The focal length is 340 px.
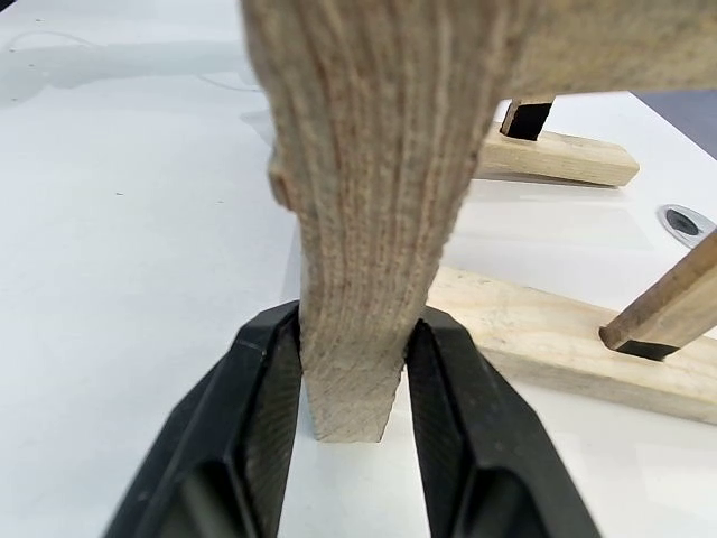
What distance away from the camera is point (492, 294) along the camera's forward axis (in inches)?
5.97

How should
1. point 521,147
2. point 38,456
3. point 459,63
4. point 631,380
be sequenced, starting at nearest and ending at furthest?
point 459,63 < point 38,456 < point 631,380 < point 521,147

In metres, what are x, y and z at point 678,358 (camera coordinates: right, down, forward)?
(0.139, 0.030, 0.146)

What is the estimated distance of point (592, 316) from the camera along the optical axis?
6.02 inches

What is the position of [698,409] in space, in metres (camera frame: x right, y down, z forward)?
(0.146, 0.052, 0.143)

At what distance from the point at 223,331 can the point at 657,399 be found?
18.2cm

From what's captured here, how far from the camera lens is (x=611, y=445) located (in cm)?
13.8

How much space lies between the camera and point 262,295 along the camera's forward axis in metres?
0.15

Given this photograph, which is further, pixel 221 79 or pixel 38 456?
pixel 221 79

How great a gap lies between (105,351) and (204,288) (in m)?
0.04

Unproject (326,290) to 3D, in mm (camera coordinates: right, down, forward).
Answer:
(-6, 0, 68)

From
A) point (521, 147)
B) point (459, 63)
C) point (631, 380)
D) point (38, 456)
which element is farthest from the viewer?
point (521, 147)

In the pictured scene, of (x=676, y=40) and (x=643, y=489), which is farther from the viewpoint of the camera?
(x=643, y=489)

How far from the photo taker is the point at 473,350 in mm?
70

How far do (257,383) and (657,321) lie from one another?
146 mm

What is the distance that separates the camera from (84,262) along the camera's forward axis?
0.15m

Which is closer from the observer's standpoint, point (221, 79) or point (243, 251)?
point (243, 251)

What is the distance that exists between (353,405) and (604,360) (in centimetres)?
11.0

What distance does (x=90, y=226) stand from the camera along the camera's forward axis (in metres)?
0.16

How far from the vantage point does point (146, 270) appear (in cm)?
15.2

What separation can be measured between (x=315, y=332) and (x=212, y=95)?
251 millimetres

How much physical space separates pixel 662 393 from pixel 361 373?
135 millimetres

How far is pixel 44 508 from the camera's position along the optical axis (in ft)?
0.32
